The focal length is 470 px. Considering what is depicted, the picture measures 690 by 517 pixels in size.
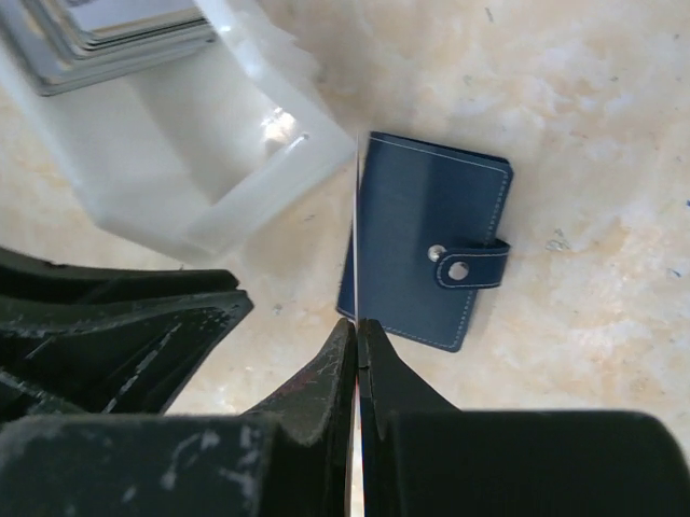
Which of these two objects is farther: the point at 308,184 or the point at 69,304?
the point at 308,184

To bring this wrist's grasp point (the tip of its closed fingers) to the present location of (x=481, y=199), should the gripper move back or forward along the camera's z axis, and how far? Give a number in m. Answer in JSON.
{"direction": "forward", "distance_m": 0.077}

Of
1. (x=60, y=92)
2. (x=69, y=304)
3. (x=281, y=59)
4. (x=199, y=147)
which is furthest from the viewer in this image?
(x=199, y=147)

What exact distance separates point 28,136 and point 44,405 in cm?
24.7

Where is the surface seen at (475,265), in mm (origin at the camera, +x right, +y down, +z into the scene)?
(64, 3, 225)

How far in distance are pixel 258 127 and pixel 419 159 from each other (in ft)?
0.335

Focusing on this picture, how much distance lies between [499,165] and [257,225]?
13.0 cm

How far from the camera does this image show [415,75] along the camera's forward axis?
24.0cm

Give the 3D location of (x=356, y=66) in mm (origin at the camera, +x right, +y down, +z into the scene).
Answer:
(6, -103, 249)

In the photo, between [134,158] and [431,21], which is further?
[134,158]

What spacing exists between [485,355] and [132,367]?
18.1 centimetres

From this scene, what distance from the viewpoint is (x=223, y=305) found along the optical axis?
22.2 cm

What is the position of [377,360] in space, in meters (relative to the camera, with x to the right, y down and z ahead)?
(0.008, 0.023, 0.105)

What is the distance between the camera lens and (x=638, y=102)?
0.681 feet

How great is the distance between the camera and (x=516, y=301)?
248 mm

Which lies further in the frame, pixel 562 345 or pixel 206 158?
pixel 206 158

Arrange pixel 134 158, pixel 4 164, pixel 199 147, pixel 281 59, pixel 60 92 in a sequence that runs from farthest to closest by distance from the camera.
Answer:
pixel 4 164, pixel 199 147, pixel 134 158, pixel 60 92, pixel 281 59

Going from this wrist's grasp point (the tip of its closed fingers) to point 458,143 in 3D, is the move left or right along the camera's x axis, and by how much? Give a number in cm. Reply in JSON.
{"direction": "right", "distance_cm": 5.4}

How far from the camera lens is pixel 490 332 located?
25.7 cm

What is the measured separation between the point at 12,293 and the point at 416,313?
18.2 centimetres

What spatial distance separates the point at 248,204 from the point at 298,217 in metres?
0.042

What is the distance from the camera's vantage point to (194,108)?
288 mm

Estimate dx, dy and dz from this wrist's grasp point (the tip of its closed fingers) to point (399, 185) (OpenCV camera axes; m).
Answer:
(0.023, -0.059, 0.091)

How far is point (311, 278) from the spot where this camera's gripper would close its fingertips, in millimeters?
143

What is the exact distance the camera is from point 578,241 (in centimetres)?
23.0

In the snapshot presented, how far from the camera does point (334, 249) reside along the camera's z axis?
279 millimetres

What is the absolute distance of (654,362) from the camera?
231mm
